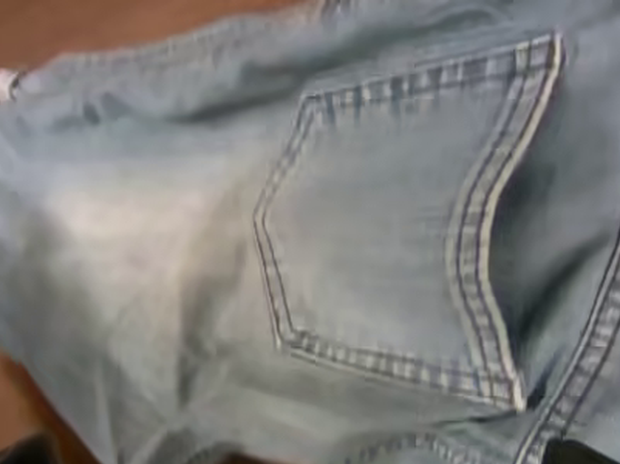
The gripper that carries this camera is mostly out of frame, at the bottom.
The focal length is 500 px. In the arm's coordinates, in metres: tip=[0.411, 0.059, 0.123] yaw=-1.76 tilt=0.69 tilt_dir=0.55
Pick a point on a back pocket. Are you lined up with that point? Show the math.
Back pocket: at (410, 139)
Spot straight below the gripper: (464, 376)
Gap right in the image: about -0.024 m
Gap up in the image: about 0.105 m
Image right, in the arm's axes = (cos(yaw), sin(yaw)) = (cos(-1.76), sin(-1.76)) = (-0.188, -0.982)
Image up, in the arm's axes = (-sin(yaw), cos(yaw)) = (0.982, -0.188)
Move = gap right * image right + gap up * image up = -0.024 * (-0.188, -0.982) + 0.105 * (0.982, -0.188) = (0.108, 0.004) m
Target = tip + move = (0.411, 0.059) + (0.108, 0.004) = (0.519, 0.063) m
Distance to move = sqrt(0.108^2 + 0.004^2) = 0.108 m
Lined up (within 0.02 m)? 0.108 >= 0.02, so no
